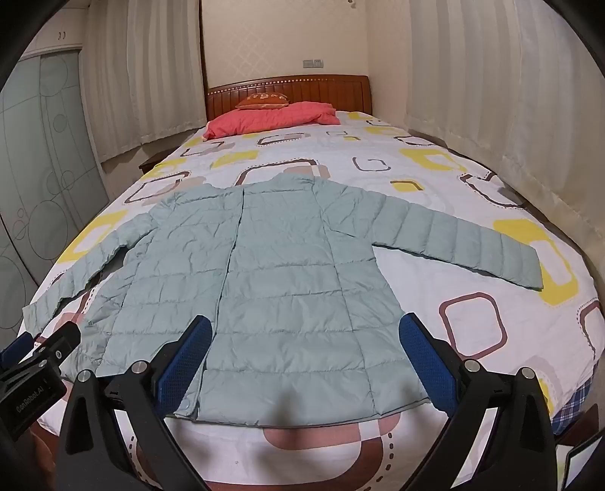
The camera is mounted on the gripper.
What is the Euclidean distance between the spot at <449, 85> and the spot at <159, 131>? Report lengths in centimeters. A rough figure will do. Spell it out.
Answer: two hundred seven centimetres
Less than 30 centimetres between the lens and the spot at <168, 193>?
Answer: no
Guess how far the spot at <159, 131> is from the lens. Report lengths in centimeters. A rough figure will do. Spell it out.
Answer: one hundred forty-nine centimetres
